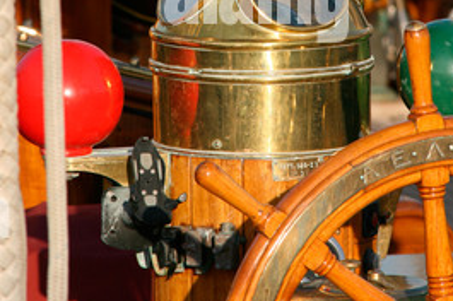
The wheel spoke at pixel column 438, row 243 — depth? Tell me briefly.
Looks like 7.7ft.
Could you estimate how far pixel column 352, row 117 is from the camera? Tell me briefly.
Roughly 8.5ft from the viewpoint.
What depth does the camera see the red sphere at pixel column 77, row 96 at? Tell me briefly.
About 8.5ft.
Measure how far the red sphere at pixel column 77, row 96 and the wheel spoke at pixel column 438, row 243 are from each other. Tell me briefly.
I get 1.7ft.
